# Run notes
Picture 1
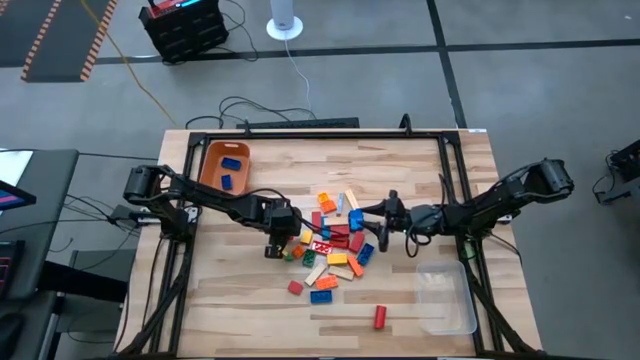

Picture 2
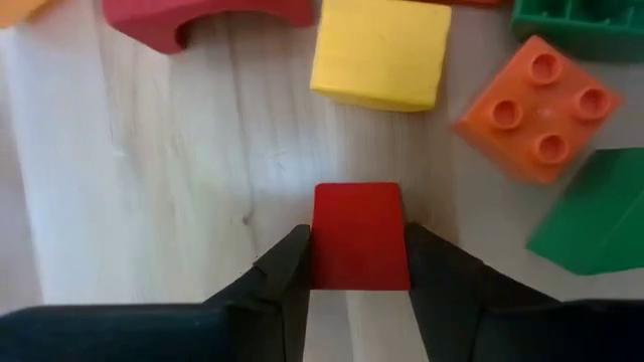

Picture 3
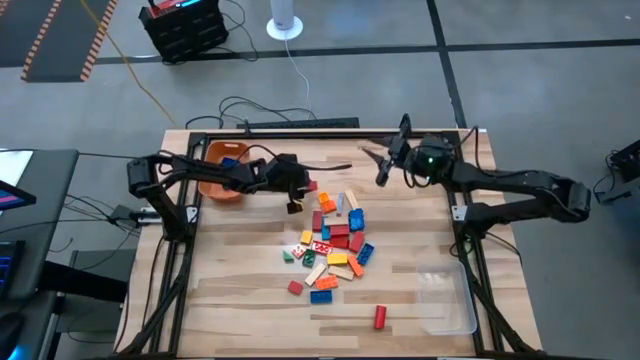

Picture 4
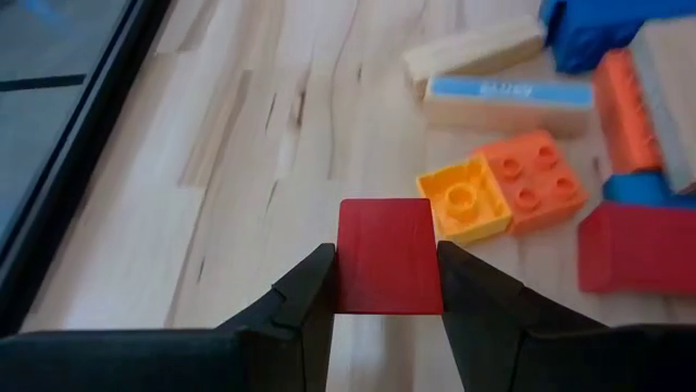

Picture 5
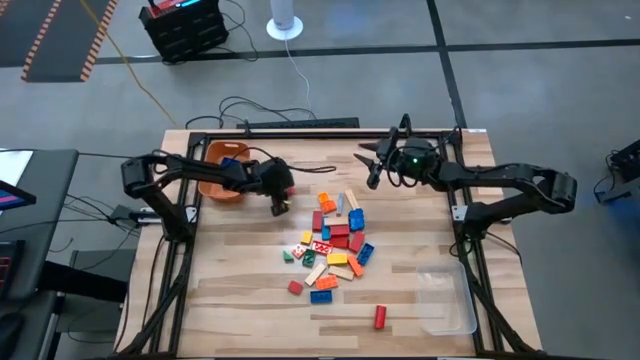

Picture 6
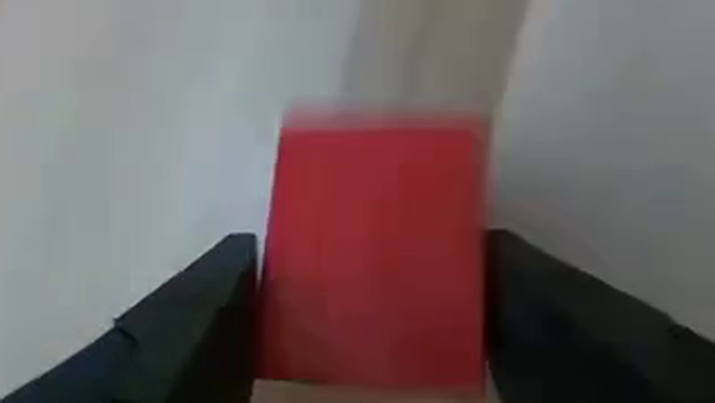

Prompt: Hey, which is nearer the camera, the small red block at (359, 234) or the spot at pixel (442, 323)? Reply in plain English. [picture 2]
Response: The nearer to the camera, of the small red block at (359, 234) and the spot at pixel (442, 323), is the spot at pixel (442, 323).

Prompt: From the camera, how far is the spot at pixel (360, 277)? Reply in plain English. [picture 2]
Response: From the look of it, the spot at pixel (360, 277) is 9 cm from the camera.

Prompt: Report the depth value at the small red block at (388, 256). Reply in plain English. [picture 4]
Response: Looking through the camera, the small red block at (388, 256) is about 10 cm away.

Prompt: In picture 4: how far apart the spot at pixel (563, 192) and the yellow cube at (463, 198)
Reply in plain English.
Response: Going straight from the spot at pixel (563, 192) to the yellow cube at (463, 198) covers 4 cm.

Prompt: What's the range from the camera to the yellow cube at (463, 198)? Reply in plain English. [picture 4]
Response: The yellow cube at (463, 198) sits 16 cm from the camera.

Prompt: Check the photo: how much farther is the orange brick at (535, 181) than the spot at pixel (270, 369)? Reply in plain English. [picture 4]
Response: Measured from the camera, the orange brick at (535, 181) sits behind the spot at pixel (270, 369) by 11 cm.

